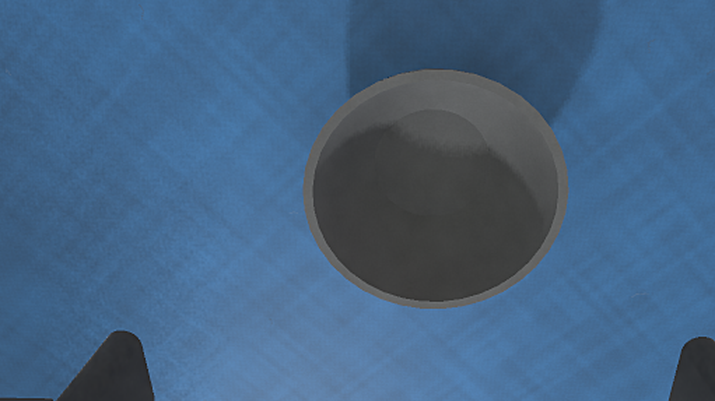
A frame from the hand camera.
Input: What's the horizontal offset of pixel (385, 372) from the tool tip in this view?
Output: 11 mm left
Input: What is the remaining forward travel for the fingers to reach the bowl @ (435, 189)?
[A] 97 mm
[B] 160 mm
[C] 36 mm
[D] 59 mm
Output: A
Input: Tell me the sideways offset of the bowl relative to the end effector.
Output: 9 mm right
